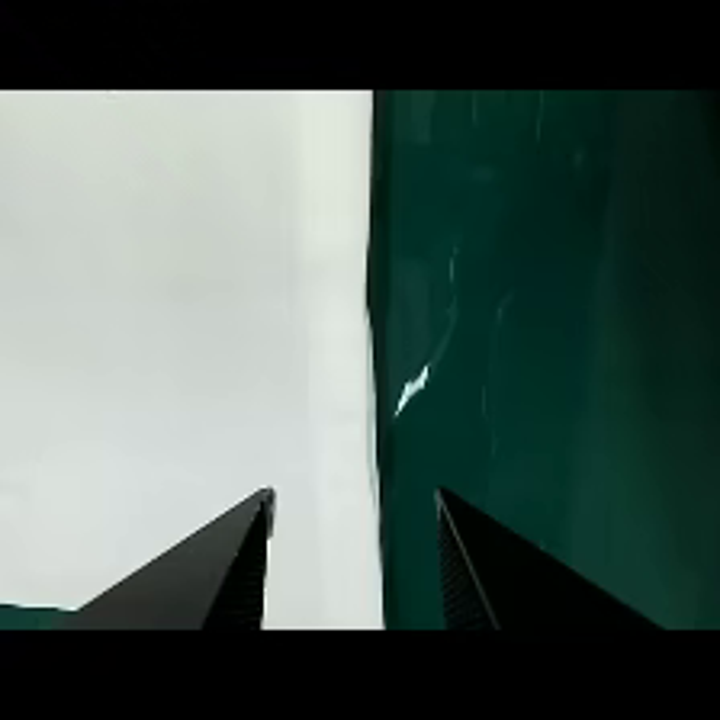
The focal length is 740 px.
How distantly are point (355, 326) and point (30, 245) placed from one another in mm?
117

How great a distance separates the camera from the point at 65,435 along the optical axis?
29.7 centimetres

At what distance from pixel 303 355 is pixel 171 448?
0.069 metres

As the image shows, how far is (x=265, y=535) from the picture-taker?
0.150 meters

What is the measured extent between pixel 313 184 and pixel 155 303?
7.1 centimetres

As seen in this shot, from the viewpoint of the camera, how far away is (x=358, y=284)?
0.812 ft

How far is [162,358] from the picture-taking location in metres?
0.273

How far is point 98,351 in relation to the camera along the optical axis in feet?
0.905

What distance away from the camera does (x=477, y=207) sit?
231 mm

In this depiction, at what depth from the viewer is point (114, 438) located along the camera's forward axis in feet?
0.967

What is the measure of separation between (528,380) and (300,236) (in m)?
0.092

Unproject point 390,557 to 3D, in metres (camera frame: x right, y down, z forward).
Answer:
(0.032, 0.065, 0.301)

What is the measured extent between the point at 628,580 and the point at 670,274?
0.377ft

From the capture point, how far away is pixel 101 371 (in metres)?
0.280

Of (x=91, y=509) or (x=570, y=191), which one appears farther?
(x=91, y=509)

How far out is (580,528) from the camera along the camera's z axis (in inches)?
10.65

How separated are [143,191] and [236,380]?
74mm

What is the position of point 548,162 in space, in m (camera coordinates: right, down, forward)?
(0.070, -0.071, 0.220)

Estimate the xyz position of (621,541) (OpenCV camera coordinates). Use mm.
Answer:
(112, 51, 267)
